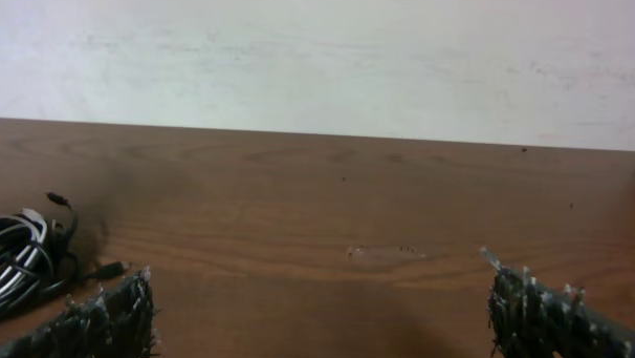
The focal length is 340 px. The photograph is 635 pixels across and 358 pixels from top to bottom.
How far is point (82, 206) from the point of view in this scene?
0.401m

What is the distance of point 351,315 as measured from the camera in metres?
0.287

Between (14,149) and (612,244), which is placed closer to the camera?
(612,244)

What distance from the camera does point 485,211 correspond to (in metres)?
0.430

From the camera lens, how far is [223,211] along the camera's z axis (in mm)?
405

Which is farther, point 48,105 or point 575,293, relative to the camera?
point 48,105

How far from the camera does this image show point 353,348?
0.856 feet

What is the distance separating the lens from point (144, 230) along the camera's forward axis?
14.50 inches

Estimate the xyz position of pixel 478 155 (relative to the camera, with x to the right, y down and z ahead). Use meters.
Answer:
(0.268, -0.038, 0.568)

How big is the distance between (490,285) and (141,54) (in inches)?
23.57

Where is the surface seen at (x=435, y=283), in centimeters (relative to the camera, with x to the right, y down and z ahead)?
(11.1, 9.9, 32.2)

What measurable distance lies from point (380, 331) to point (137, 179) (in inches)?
14.53

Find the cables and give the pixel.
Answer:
(13, 259)

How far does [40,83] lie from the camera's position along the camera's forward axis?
1.942 feet

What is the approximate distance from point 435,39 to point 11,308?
1.958 feet

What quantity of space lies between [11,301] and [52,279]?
1.15 inches

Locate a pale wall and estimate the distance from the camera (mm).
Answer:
[318, 56], 548 mm

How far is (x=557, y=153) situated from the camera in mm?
590

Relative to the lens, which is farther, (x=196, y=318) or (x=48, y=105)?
(x=48, y=105)
